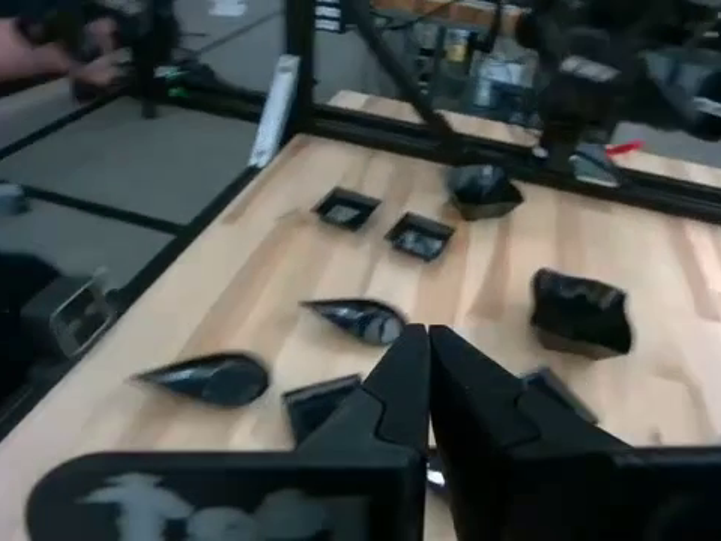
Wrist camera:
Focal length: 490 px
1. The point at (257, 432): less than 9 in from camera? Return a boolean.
false
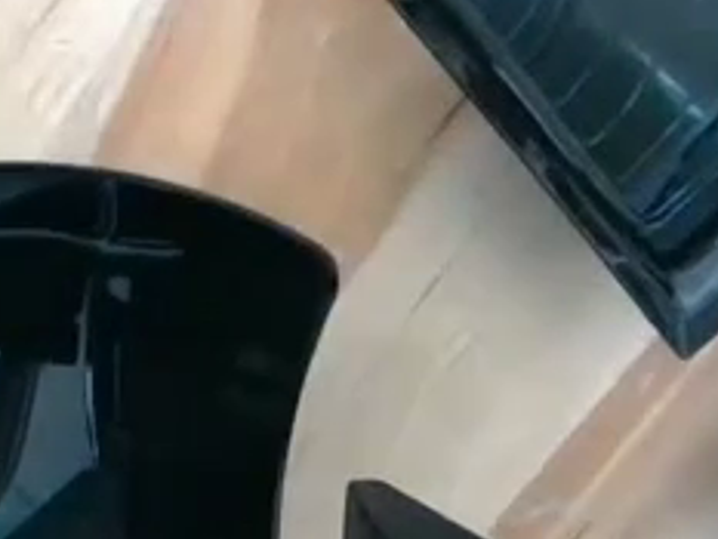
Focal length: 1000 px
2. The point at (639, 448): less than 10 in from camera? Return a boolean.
true
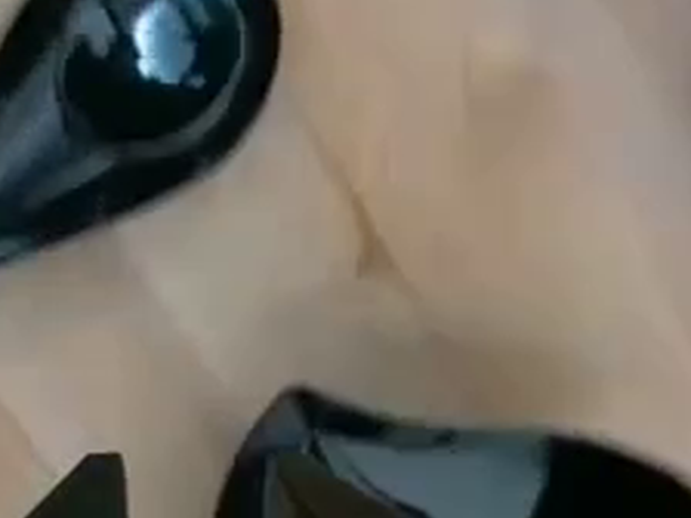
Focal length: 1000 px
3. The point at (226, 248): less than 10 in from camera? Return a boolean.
true
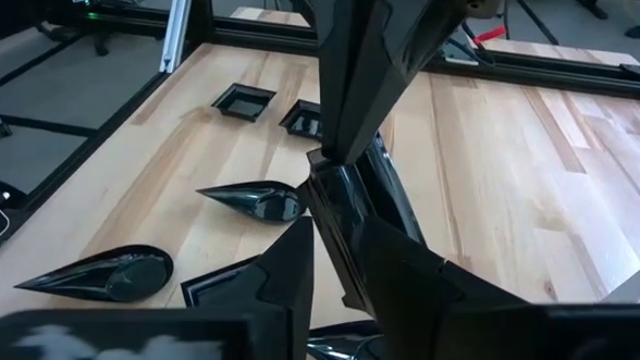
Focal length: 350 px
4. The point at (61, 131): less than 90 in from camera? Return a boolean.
true
